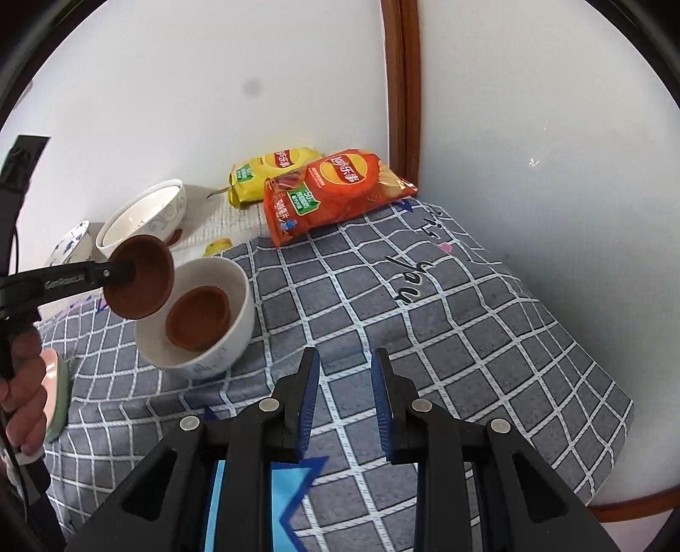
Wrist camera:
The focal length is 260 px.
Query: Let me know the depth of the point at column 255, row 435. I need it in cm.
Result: Roughly 6.2 centimetres from the viewpoint.
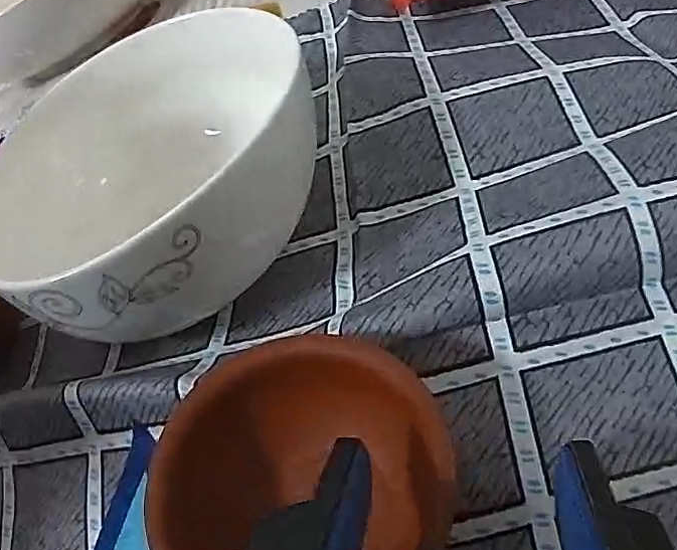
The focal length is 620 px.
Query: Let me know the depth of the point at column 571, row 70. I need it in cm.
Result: Roughly 20.0 centimetres from the viewpoint.
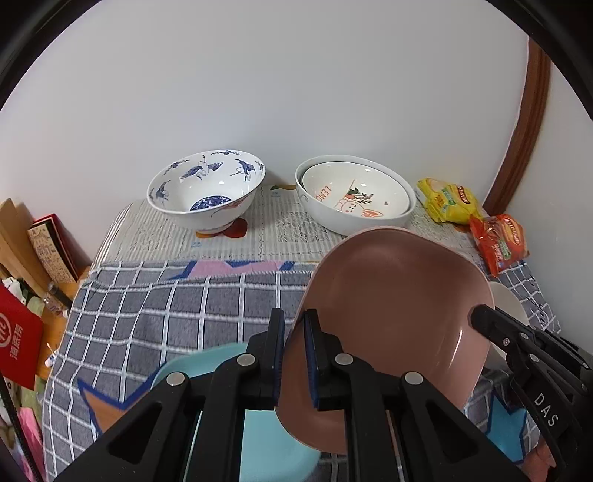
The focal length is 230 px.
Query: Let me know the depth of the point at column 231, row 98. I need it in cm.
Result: Roughly 30.3 centimetres from the viewpoint.
